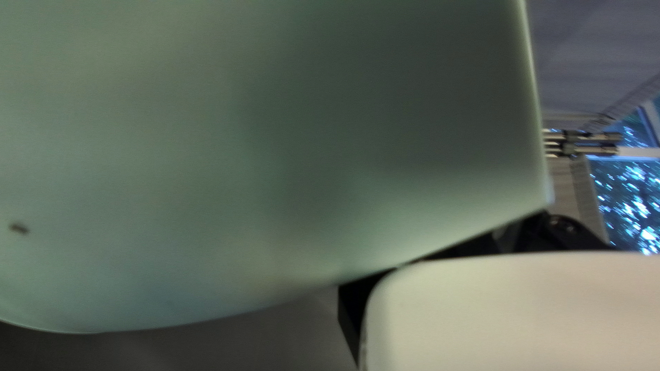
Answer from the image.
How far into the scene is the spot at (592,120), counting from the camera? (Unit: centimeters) Maybe 56.5 centimeters.
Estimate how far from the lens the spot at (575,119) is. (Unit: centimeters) About 57.0 centimeters from the camera.
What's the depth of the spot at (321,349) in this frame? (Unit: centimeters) Roughly 51.4 centimeters from the viewpoint.
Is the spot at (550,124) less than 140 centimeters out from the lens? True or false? true
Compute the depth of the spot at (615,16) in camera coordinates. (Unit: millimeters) It's about 376 millimeters away.
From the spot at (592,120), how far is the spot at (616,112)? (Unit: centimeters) Estimated: 3.3 centimeters.
